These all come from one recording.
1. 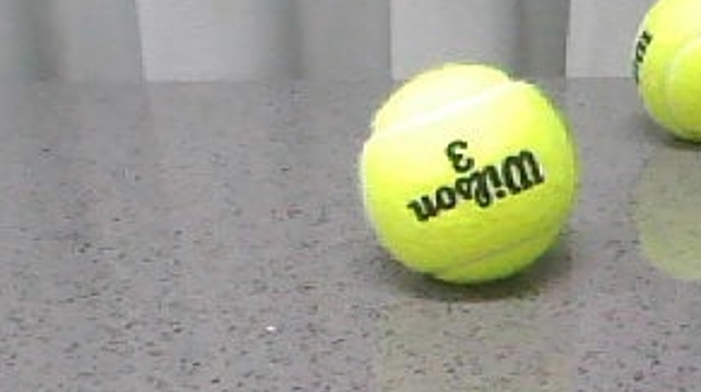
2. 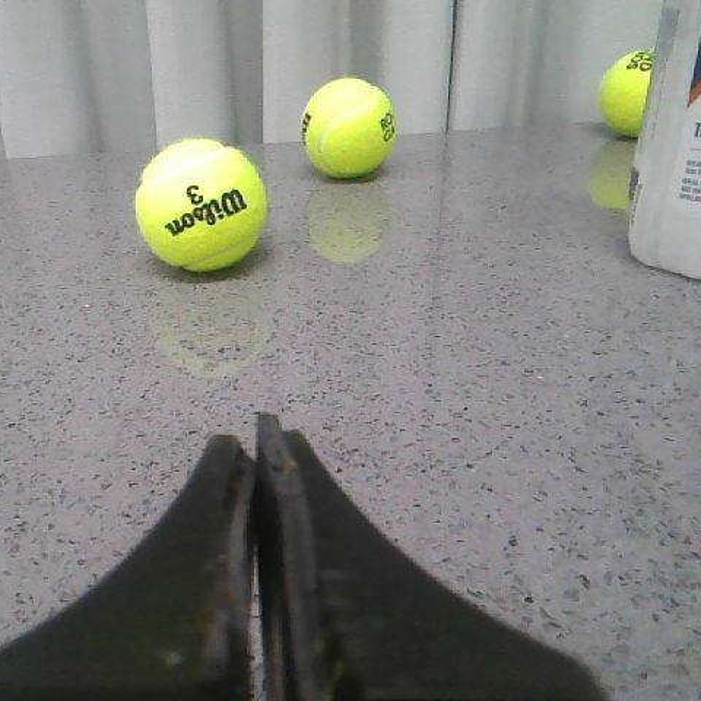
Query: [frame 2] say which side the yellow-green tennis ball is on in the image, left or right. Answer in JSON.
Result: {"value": "left"}
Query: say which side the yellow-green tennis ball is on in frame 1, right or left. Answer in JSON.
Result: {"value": "right"}
